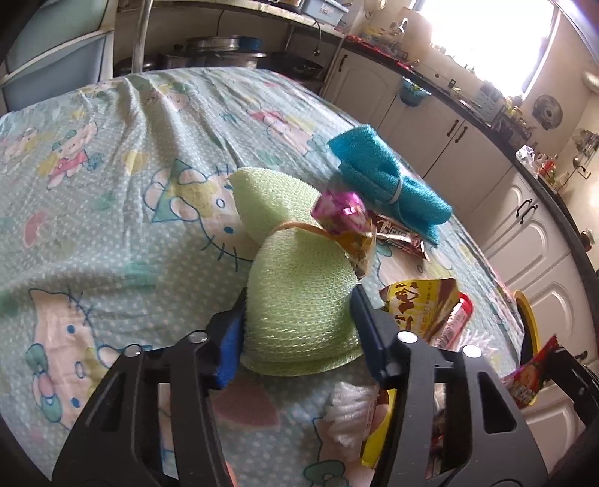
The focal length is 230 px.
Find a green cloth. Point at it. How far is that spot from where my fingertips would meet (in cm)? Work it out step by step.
Where the fingertips would meet: pixel (298, 298), depth: about 13.1 cm
Green cloth: pixel (295, 299), depth: about 10.2 cm
Ahead = object depth - fingertip depth = 10.2 - 13.1 = -2.9 cm
Right of the fingertips: about -0.1 cm
Down from the fingertips: about -0.7 cm
Total distance = sqrt(ahead^2 + right^2 + down^2) = sqrt((-2.9)^2 + (-0.1)^2 + (-0.7)^2) = 3.0 cm
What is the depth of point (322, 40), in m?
1.021
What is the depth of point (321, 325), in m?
0.100
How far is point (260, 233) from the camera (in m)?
0.136
